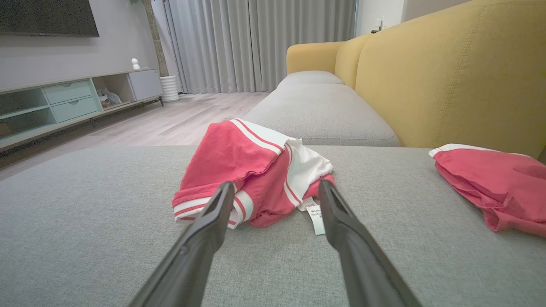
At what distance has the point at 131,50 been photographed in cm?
265.8

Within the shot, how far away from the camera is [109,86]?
7.820 feet

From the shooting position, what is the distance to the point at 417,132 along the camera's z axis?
59.5 cm

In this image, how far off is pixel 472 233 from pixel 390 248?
0.098m

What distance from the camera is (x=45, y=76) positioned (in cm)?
173.8

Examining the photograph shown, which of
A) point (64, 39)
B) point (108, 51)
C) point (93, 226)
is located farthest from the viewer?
point (108, 51)

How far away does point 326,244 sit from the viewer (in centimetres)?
21.1

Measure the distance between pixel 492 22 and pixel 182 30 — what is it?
4.050 meters

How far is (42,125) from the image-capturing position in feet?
5.281

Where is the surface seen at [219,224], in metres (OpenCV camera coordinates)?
(-0.021, 0.021, 0.082)

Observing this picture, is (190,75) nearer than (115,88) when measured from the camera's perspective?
No

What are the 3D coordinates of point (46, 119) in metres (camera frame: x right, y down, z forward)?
(-1.816, -0.406, 1.594)

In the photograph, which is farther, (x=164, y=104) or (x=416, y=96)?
(x=164, y=104)

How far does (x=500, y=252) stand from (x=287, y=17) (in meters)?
3.682

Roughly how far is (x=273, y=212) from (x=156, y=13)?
13.634 feet

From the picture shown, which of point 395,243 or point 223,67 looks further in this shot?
point 223,67

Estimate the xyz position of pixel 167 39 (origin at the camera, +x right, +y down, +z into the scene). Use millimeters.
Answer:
(-1742, -2147, 3392)

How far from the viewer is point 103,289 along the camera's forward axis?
0.185 meters

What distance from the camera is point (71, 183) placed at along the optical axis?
346 mm

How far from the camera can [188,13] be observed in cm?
323.0

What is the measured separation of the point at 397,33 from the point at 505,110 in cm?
55.0

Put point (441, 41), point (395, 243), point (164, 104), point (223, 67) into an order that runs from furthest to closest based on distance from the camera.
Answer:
1. point (223, 67)
2. point (164, 104)
3. point (441, 41)
4. point (395, 243)

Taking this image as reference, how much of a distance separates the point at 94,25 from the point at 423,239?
3.184 metres
